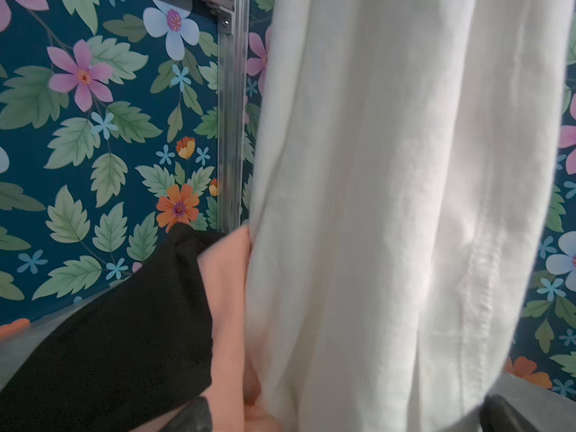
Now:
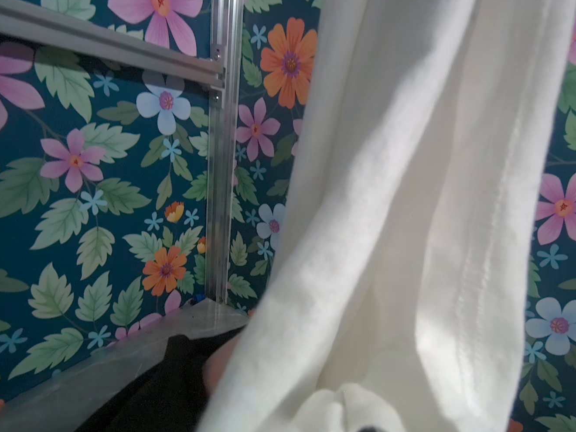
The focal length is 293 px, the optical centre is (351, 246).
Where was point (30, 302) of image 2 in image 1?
[48, 224]
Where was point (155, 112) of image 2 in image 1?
[162, 32]
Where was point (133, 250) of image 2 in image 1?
[146, 183]
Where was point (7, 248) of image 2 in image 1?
[21, 163]
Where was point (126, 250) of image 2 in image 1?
[139, 182]
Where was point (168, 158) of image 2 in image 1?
[177, 87]
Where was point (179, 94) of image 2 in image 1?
[187, 15]
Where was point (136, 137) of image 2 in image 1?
[145, 58]
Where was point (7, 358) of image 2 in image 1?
[29, 278]
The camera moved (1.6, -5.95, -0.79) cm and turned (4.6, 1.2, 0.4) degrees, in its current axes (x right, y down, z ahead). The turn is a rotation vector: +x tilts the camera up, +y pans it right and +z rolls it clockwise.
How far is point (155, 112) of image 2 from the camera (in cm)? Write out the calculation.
Same point in image 1: (162, 32)
Lens distortion: small, but non-square pixels can throw off triangulation
Estimated depth ≈ 43.6 cm
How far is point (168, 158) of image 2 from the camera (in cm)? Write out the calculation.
Same point in image 1: (177, 87)
Lens distortion: small, but non-square pixels can throw off triangulation
Estimated depth ≈ 47.7 cm
